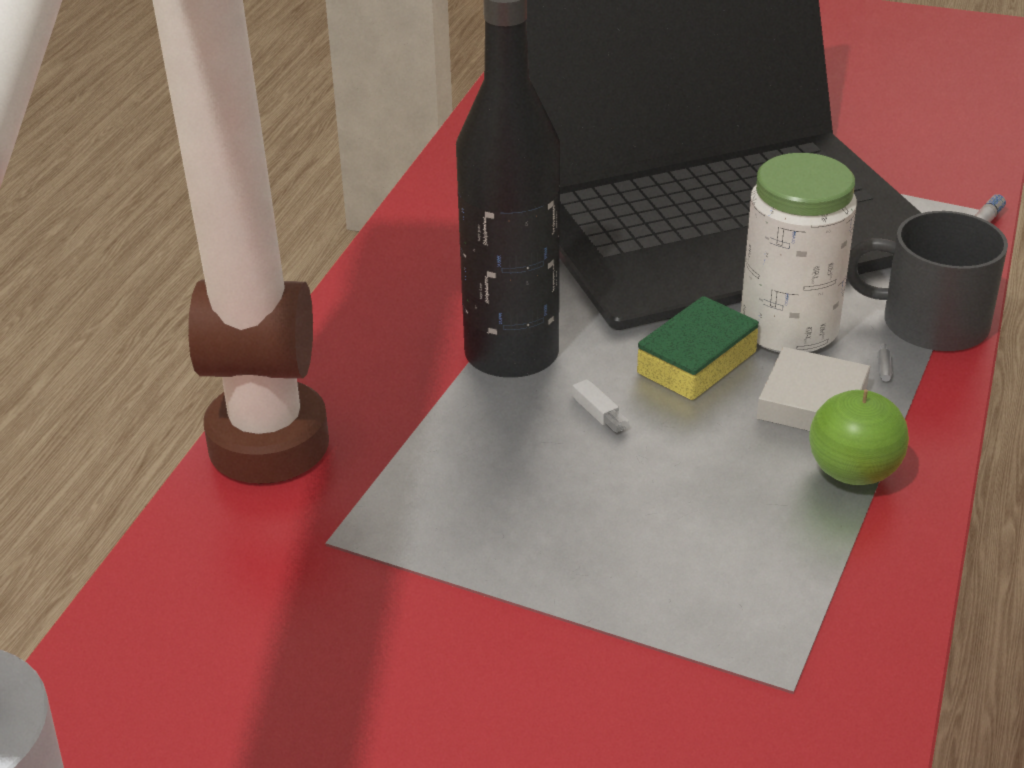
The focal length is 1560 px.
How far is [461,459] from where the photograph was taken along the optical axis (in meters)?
1.145

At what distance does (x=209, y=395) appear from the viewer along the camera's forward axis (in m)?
2.664

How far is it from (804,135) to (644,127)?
0.166 meters

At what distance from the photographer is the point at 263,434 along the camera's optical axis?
1121 mm

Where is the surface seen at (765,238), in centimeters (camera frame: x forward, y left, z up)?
(118.7, -19.2, 11.0)

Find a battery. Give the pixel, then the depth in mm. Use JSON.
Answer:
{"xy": [991, 208], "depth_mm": 1387}

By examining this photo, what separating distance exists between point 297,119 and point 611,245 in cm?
222.3

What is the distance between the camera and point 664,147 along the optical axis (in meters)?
1.454

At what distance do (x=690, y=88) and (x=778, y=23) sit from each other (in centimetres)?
10.7

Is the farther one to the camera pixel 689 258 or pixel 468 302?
pixel 689 258

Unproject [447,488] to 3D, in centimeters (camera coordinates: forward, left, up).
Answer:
(112.0, 4.6, -7.5)

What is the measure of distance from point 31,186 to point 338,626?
245.1 cm

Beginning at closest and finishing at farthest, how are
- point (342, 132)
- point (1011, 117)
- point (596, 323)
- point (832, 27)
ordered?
point (596, 323), point (1011, 117), point (832, 27), point (342, 132)

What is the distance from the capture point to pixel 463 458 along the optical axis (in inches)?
45.13

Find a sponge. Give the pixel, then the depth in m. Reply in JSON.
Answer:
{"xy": [697, 347], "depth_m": 1.199}

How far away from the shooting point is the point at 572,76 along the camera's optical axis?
141.3 centimetres

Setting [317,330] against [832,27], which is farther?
[832,27]

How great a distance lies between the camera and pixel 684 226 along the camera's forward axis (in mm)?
1372

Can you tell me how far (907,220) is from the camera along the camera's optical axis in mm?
1251
